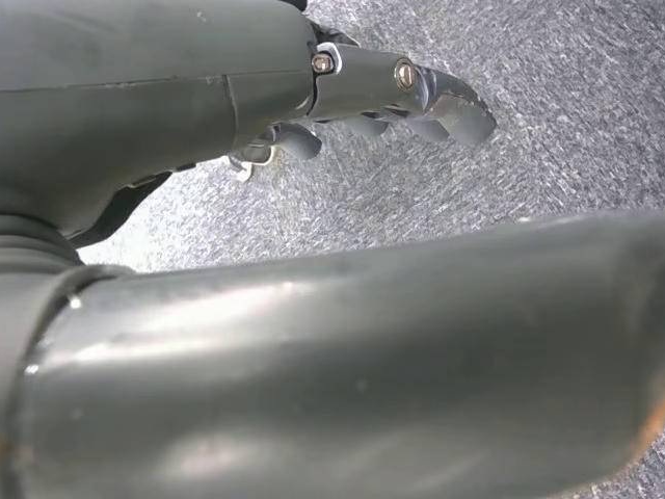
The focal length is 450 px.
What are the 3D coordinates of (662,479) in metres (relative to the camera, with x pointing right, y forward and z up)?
(0.196, 0.254, -0.137)

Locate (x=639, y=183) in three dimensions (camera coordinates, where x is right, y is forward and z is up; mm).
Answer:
(212, 296, 46)

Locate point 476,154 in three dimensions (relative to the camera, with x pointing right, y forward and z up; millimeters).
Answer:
(117, 356, 77)

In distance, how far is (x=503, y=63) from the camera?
1.152 ft

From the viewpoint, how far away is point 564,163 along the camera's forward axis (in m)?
0.322

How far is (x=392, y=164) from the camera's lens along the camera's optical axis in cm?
39.2

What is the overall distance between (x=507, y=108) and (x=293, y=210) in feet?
0.693

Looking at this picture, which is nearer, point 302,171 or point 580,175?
point 580,175

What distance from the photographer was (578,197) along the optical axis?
0.314 metres

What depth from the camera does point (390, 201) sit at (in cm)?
38.8

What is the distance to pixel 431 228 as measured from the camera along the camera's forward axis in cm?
36.7

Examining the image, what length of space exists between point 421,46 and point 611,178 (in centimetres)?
19.6

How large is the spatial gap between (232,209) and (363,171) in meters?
0.153

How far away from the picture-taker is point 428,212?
37.0 centimetres

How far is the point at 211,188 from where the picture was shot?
493 millimetres

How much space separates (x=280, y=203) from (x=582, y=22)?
29.6 centimetres

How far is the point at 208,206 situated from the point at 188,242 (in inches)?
1.80

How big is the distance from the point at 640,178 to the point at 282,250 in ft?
0.987

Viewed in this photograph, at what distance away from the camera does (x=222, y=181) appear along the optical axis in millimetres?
487
